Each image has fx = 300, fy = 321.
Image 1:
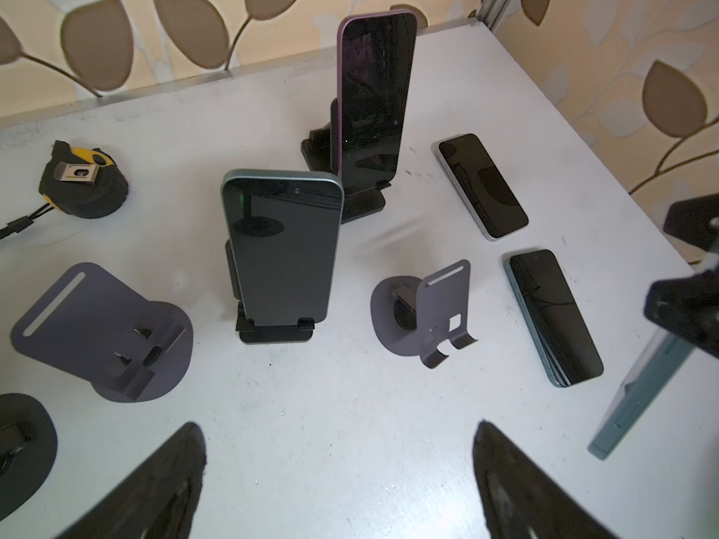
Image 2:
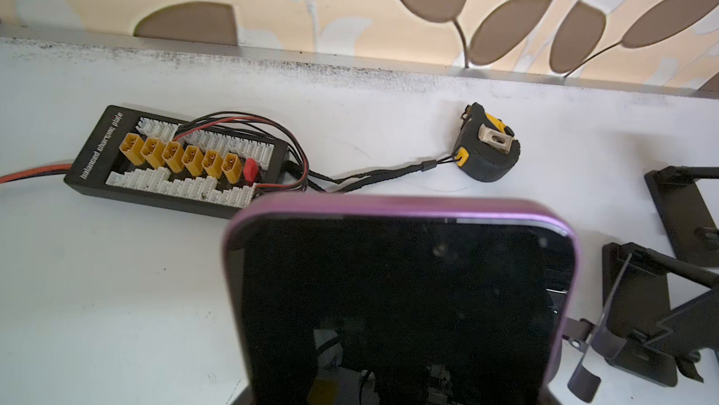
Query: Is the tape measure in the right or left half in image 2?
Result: right
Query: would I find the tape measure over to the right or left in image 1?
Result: left
